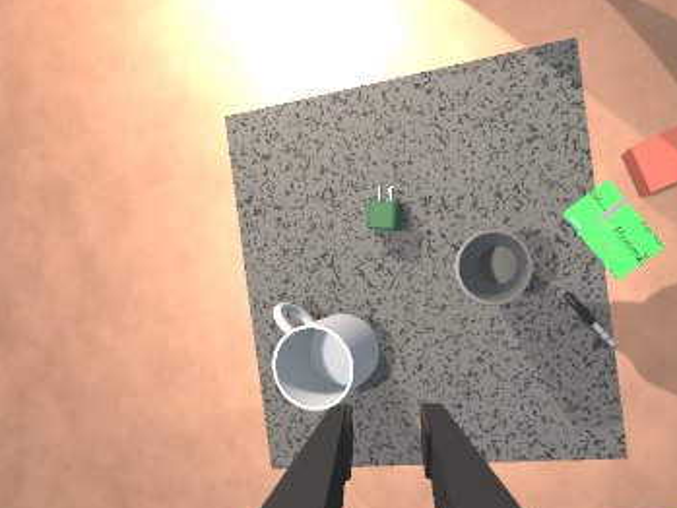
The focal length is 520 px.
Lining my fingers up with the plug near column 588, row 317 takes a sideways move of 205mm right.
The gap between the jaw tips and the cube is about 408mm.
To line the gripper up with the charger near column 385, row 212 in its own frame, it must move 35mm up.
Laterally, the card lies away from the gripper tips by 229mm right.
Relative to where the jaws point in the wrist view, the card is 20mm up.
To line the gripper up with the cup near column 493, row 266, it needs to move 116mm right.
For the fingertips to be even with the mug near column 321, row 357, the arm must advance 403mm.
